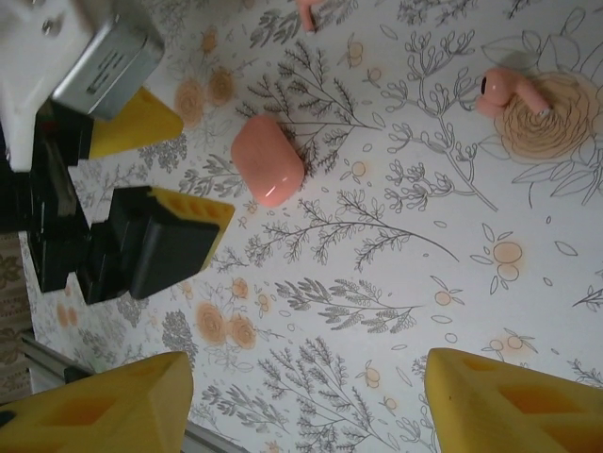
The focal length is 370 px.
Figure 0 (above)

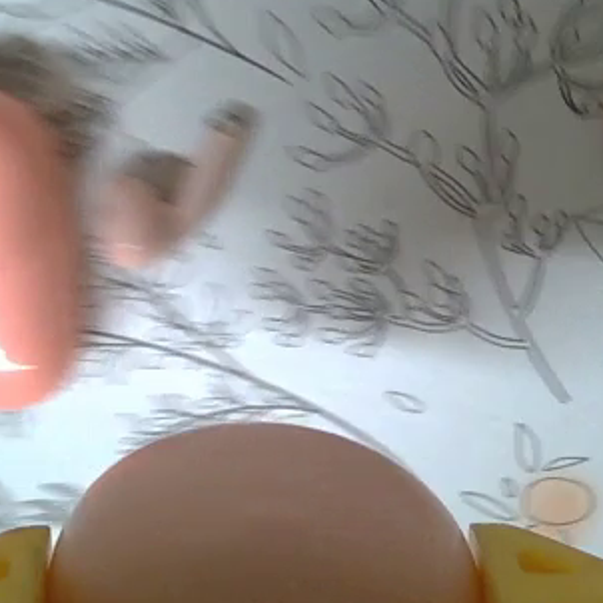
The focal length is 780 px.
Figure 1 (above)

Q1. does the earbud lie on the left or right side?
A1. left

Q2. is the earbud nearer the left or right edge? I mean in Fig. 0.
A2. right

